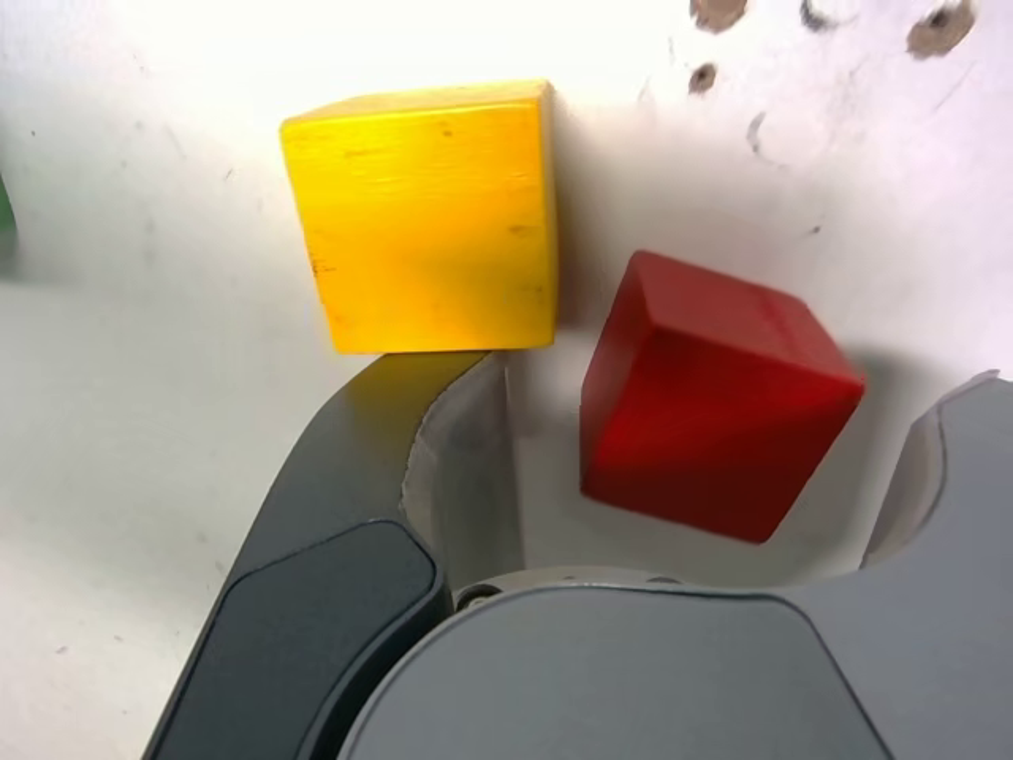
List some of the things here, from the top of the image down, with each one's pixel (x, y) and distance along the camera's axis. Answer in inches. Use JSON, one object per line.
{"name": "yellow cube", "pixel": [428, 217], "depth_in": 3.9}
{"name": "red cube", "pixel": [709, 401], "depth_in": 4.3}

